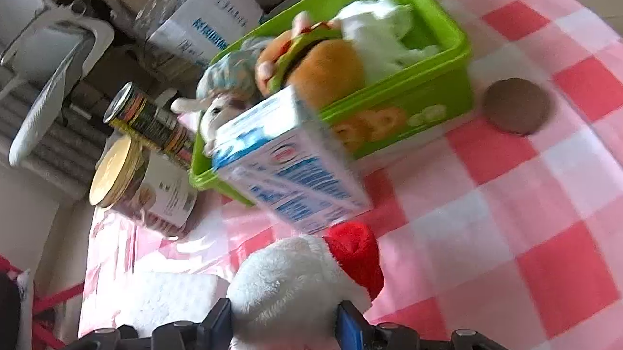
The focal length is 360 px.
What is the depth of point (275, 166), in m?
0.21
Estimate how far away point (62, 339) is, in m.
1.24
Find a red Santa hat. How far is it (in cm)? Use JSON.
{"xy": [289, 290], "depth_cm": 13.0}
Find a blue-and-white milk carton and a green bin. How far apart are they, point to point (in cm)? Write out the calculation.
Blue-and-white milk carton: pixel (294, 176), depth ≈ 22.4 cm
Green bin: pixel (423, 95), depth ≈ 22.8 cm
Gap in the image plane ≈ 11.1 cm
Depth gap = 22.8 − 22.4 = 0.4 cm
Distance = √(gap in the image plane² + depth gap²) = √(11.1² + 0.4²) = 11.1 cm
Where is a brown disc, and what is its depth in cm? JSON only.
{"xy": [516, 105], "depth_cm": 21.1}
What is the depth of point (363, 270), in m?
0.15
